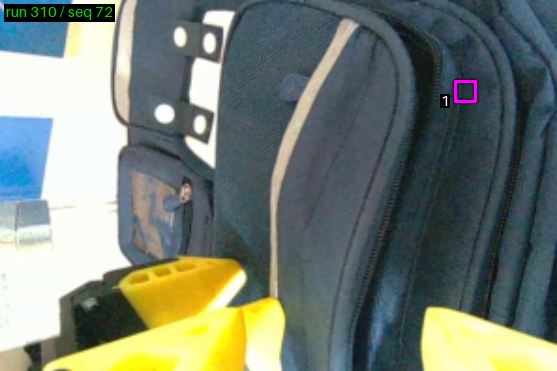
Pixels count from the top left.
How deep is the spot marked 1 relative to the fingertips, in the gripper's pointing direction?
0.112 m or so.
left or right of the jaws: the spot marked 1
Right, as far as I can tell.
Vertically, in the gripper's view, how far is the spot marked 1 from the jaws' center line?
Move 0.028 m up.
